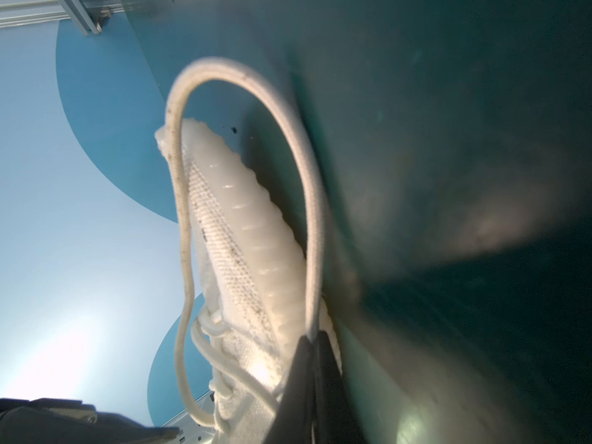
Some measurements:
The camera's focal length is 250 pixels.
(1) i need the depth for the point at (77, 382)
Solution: 69.8 centimetres
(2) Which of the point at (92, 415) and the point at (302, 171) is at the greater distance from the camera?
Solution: the point at (92, 415)
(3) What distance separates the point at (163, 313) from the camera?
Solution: 73.7 centimetres
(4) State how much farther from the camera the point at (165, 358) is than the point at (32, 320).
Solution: 14.6 centimetres
